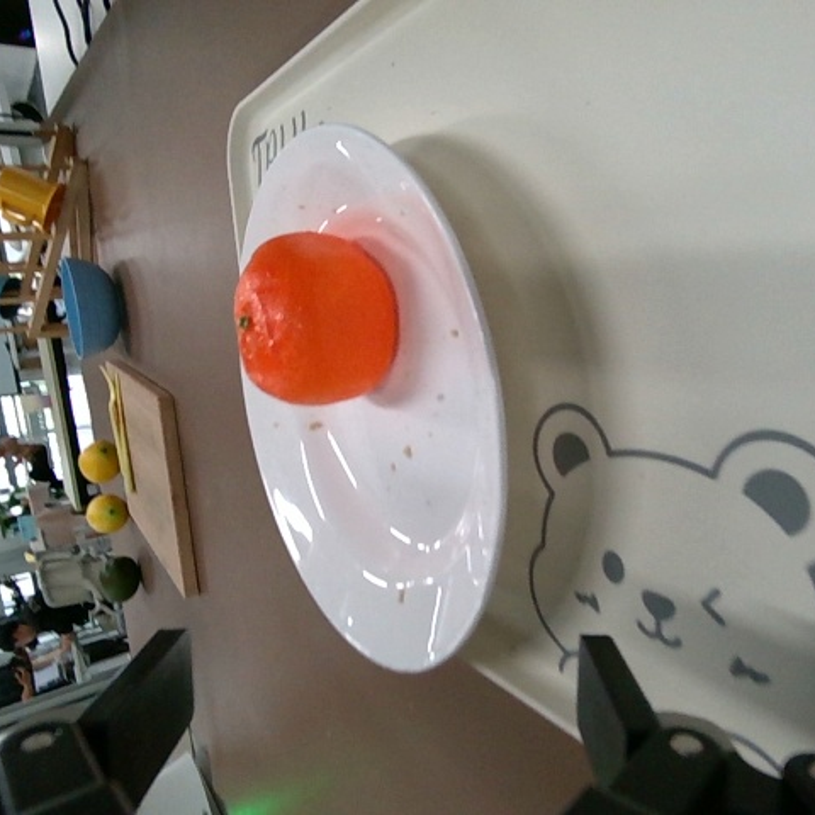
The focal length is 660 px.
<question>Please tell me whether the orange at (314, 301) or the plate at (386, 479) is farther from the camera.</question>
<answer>plate</answer>
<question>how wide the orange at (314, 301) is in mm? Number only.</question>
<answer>67</answer>
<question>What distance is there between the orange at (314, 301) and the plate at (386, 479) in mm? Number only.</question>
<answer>101</answer>
